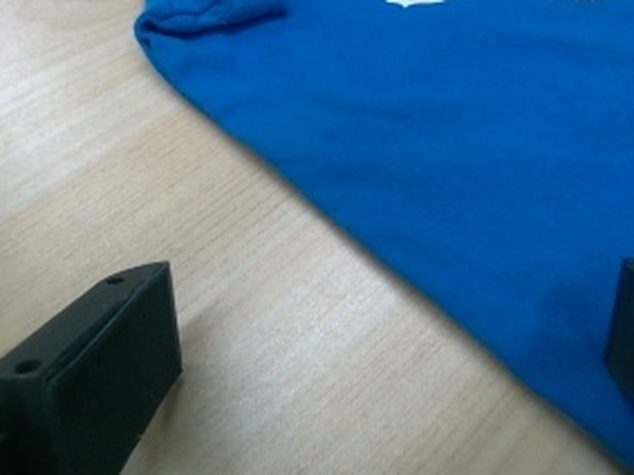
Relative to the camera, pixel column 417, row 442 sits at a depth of 9 cm.
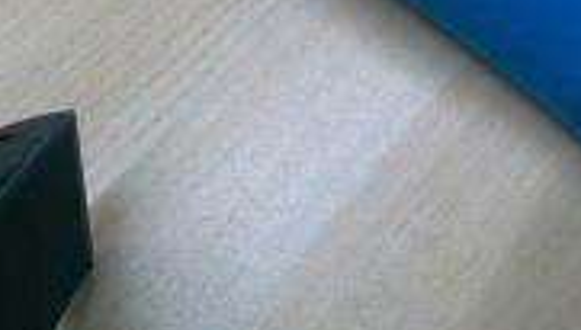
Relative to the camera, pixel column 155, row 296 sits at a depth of 10 cm.
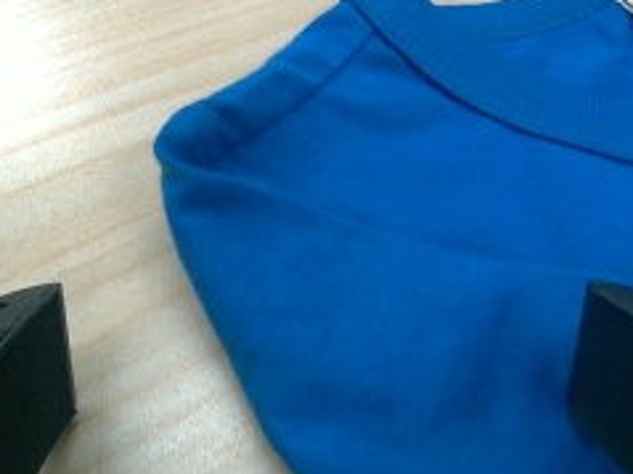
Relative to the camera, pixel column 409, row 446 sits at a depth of 9 cm.
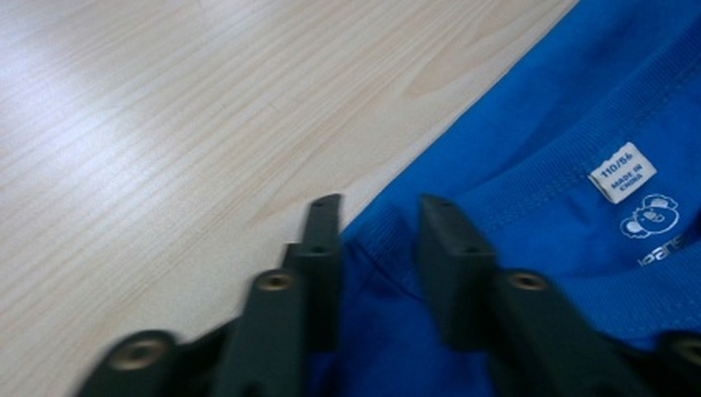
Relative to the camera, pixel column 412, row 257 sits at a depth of 10 cm.
